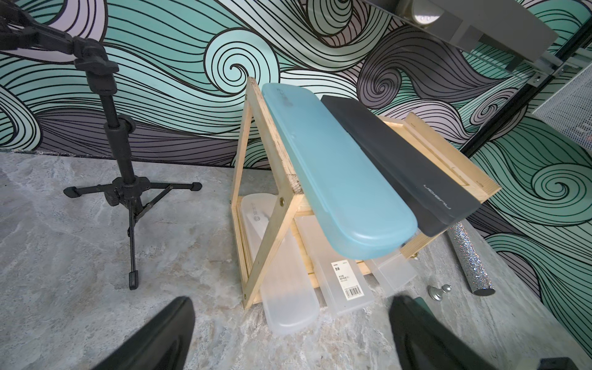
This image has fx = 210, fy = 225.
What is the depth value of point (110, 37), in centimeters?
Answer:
30.1
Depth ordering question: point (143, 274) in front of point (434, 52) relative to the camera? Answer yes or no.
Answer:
Yes.
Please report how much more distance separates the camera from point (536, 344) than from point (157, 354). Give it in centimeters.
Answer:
34.9
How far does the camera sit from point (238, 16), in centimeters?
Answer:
32.4
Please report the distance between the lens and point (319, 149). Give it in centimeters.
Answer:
19.2
